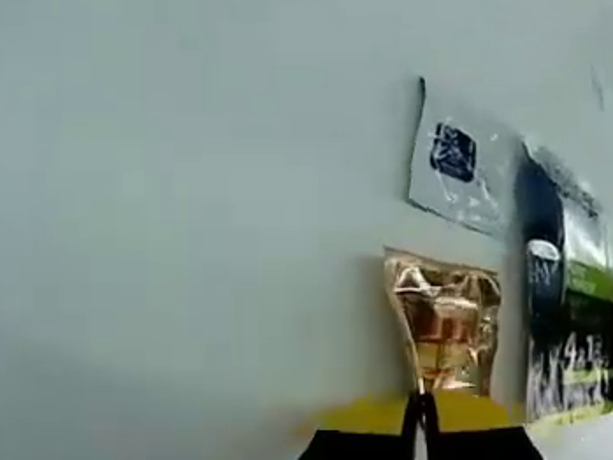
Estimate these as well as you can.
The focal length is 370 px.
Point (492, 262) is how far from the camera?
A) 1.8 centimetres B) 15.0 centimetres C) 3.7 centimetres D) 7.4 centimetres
B)
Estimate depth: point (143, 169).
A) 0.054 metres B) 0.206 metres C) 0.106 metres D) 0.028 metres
C)
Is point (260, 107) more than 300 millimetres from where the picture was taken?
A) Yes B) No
B)
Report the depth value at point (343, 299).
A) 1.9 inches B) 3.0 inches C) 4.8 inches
C)
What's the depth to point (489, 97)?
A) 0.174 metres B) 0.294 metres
A)
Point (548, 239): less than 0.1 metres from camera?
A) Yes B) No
B)
